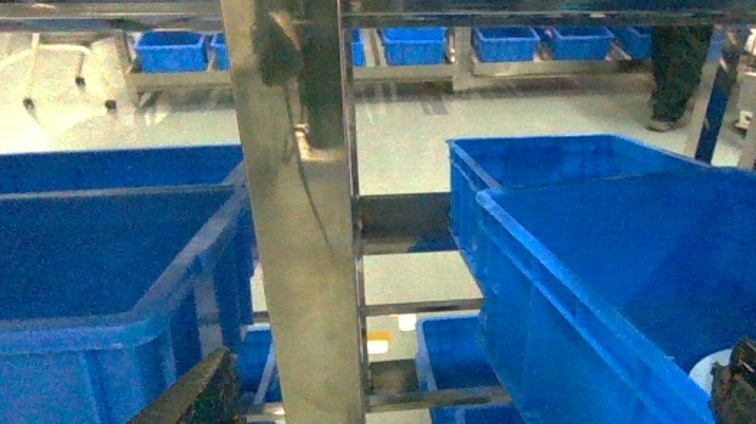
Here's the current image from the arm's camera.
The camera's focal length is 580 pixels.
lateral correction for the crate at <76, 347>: left 210 mm
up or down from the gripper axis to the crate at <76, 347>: down
